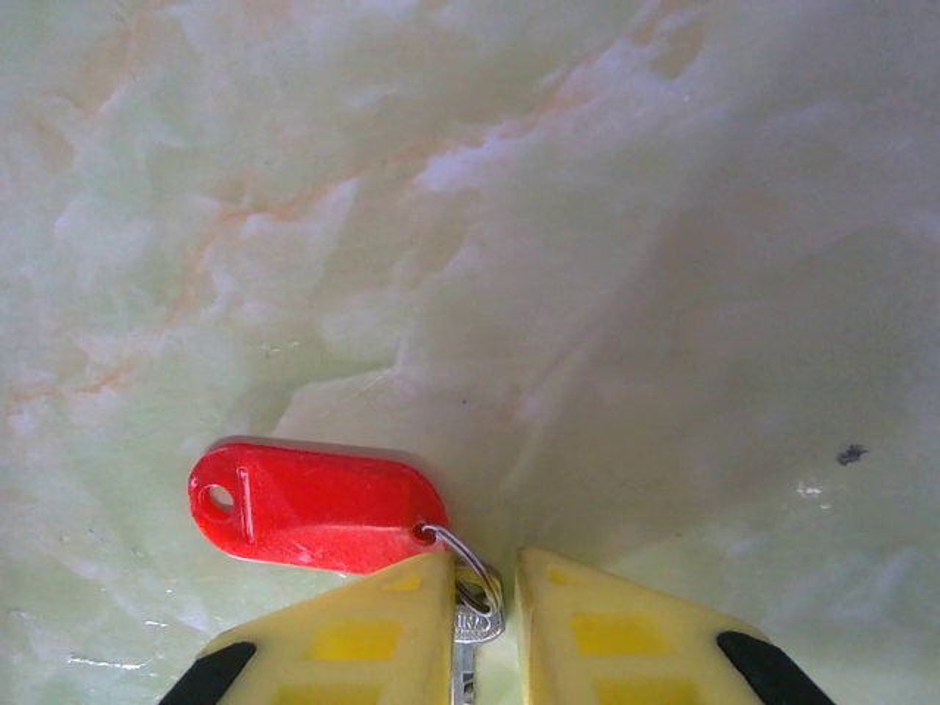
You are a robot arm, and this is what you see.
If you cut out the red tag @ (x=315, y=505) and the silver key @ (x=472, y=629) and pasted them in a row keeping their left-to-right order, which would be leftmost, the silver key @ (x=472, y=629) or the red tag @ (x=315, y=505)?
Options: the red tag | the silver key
the red tag

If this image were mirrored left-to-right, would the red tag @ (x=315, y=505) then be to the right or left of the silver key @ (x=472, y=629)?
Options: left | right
right

